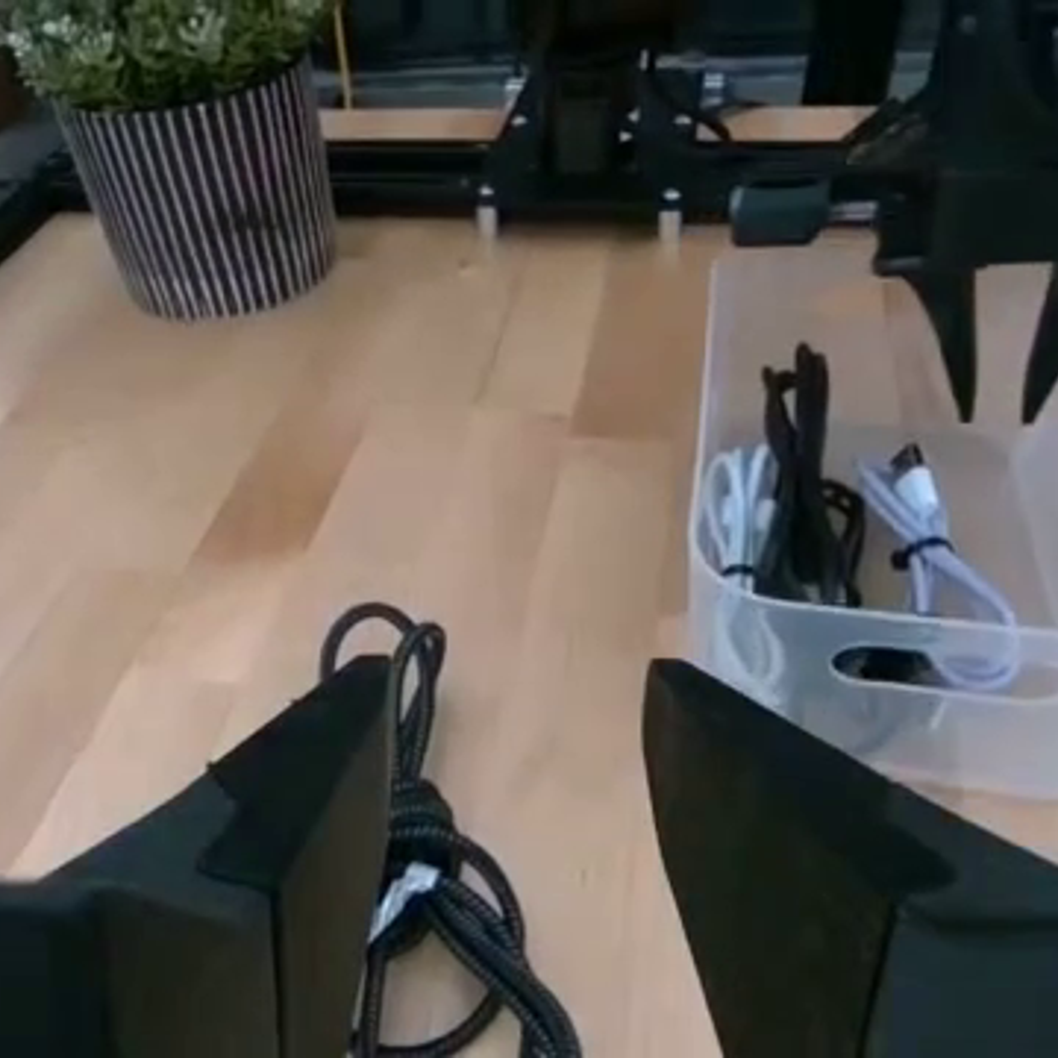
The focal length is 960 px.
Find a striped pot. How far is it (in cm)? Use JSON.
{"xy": [204, 174], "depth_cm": 47.9}
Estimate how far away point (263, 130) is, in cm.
47.9
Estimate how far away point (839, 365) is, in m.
0.448
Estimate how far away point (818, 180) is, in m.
0.356
